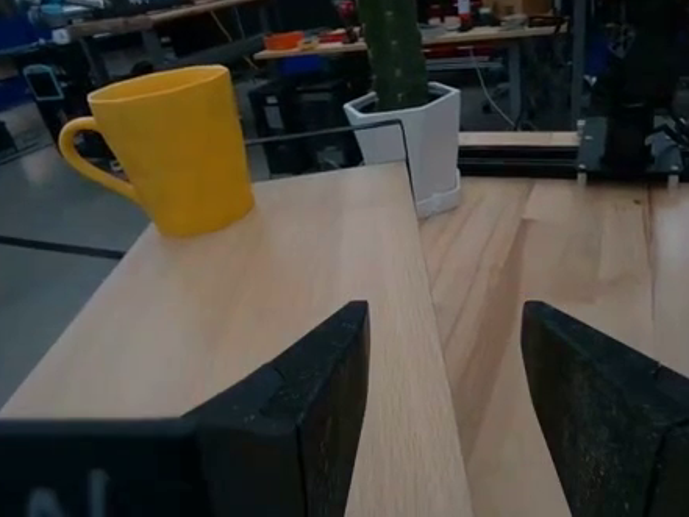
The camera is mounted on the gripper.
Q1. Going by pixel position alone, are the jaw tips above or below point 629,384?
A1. Above

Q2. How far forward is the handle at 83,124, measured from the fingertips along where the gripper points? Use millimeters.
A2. 229 mm

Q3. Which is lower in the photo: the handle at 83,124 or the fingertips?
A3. The fingertips

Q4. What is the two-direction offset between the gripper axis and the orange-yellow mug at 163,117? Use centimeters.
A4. Left: 15.6 cm, up: 2.2 cm

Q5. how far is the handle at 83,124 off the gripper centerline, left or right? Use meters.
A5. Left: 0.218 m

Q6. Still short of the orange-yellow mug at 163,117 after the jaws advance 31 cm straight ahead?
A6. No

